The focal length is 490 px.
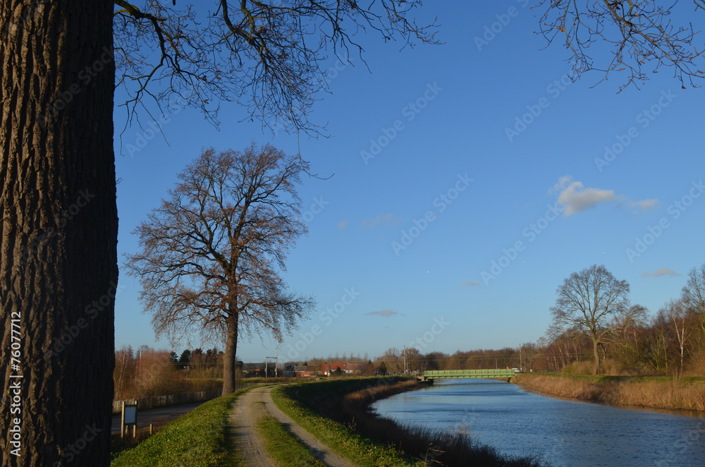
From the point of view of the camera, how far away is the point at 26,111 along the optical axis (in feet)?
9.70

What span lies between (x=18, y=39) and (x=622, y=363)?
50.9m

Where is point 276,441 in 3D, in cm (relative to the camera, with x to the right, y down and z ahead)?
(-169, 460, 1091)

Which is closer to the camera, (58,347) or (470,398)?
(58,347)

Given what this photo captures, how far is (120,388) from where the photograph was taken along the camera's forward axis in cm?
2681

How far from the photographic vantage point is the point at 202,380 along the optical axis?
38.4 meters

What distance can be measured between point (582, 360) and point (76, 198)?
64.8 m

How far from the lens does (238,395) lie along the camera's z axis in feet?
78.1

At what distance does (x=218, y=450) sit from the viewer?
9688 mm

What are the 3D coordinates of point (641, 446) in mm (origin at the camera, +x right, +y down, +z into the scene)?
(10525, 7749, 18000)

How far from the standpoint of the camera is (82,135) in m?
3.09

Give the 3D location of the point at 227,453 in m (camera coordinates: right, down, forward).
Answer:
(-2.42, 4.25, 9.53)

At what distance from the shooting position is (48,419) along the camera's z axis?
8.99 ft

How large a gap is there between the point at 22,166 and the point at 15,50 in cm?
72

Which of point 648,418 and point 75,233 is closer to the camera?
point 75,233

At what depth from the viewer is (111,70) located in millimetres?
3428

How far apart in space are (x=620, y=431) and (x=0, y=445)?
24.2m

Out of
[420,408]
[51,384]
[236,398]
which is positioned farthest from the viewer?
[420,408]

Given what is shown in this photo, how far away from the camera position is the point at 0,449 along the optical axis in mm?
2680

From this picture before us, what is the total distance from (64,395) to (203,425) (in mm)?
10996

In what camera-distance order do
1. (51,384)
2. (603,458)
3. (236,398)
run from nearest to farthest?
(51,384), (603,458), (236,398)

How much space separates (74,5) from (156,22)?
10.3ft

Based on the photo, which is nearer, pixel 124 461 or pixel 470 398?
pixel 124 461
